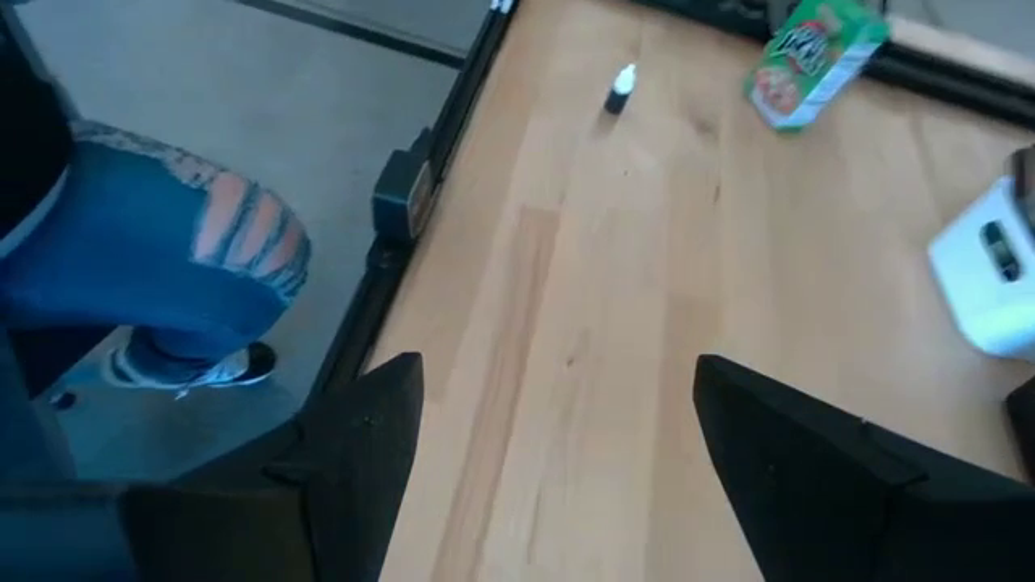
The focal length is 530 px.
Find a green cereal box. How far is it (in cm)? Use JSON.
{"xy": [820, 47], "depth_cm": 49.1}
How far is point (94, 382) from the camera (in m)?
1.061
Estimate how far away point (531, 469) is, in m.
0.322
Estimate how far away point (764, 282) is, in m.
0.438
